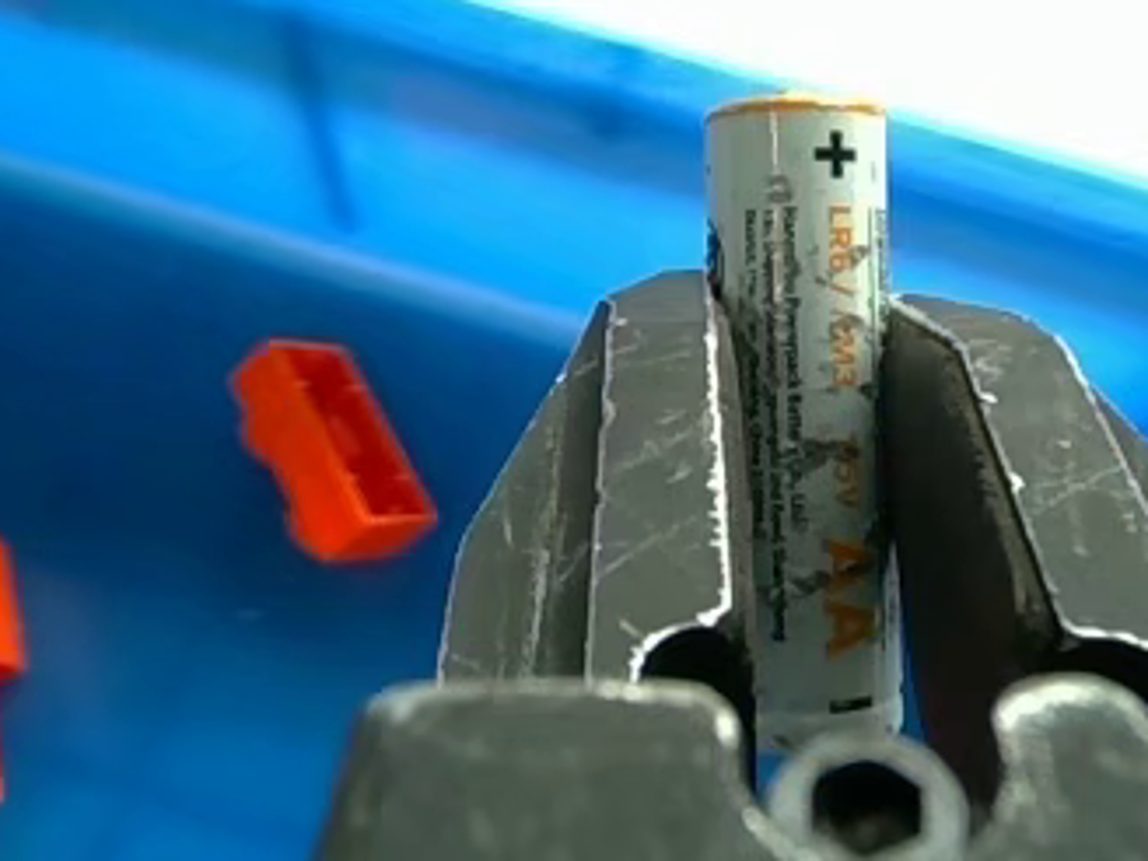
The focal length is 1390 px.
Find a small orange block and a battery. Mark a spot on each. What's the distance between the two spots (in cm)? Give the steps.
Small orange block: at (316, 432), depth ≈ 17.8 cm
Battery: at (799, 162), depth ≈ 9.2 cm
Offset across the image ≈ 6.2 cm
Depth offset = 17.8 - 9.2 = 8.6 cm
Distance = √(offset across the image² + depth offset²) = √(6.2² + 8.6²) = 10.6 cm
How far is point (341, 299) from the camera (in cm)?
20.2
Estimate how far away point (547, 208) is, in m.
0.180
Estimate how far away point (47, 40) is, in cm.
17.7
